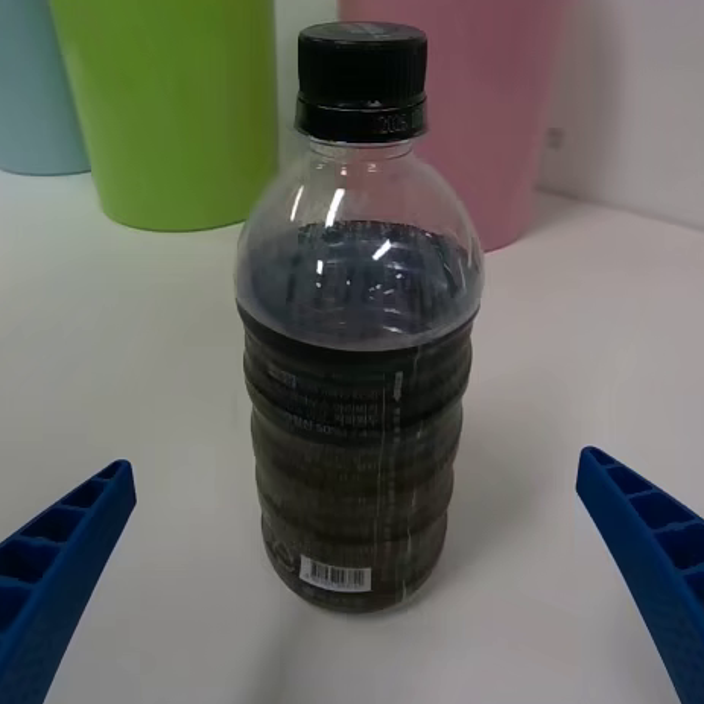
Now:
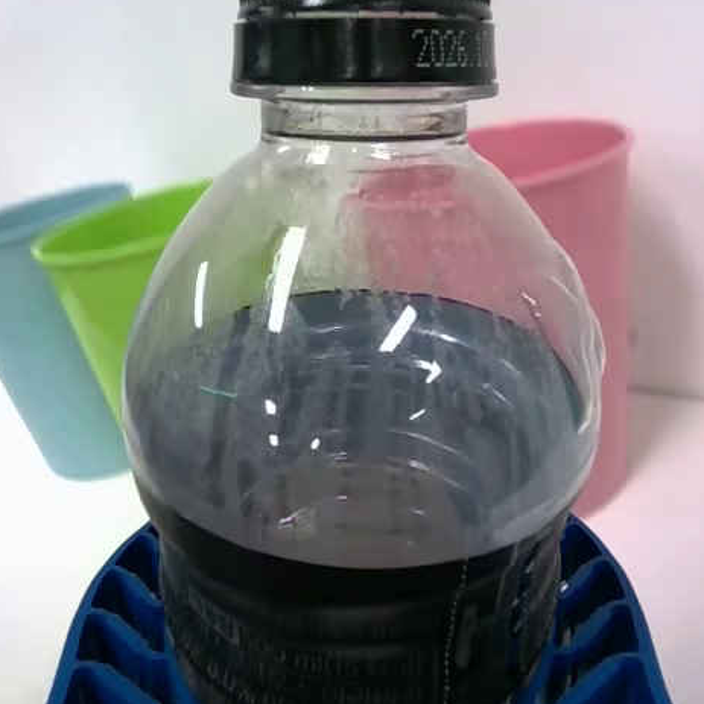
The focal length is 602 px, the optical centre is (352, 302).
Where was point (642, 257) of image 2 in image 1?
[582, 55]
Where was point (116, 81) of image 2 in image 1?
out of view
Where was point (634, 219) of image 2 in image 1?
[585, 15]
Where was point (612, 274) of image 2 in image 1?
[550, 16]
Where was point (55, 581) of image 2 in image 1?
out of view
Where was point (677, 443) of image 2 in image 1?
[568, 229]
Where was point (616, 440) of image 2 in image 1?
[517, 192]
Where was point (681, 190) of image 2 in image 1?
out of view
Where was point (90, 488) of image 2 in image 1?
[24, 182]
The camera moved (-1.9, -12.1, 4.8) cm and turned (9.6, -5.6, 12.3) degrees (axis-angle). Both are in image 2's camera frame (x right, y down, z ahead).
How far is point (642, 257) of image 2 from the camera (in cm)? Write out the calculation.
Same point in image 1: (582, 55)
Lens distortion: small
With the camera's turn undone = (582, 55) rotated by (-9.6, 5.6, -12.3) degrees = (589, 111)
Parallax in y = 111 - 257 = -146 px
Pixels from centre = 111 - 302 = -191 px
Depth = (focal length * move down - pixels from centre * move ahead) / parallax = (602 * (-12.1) - (-191) * 4.8) / (-146) = (-7284.2 - (-916.8)) / (-146) = -6367.4 / (-146) = 43.6 cm
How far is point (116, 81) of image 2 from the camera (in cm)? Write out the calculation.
Same point in image 1: out of view, so can't triangulate
Depth by eye: about 61.0 cm
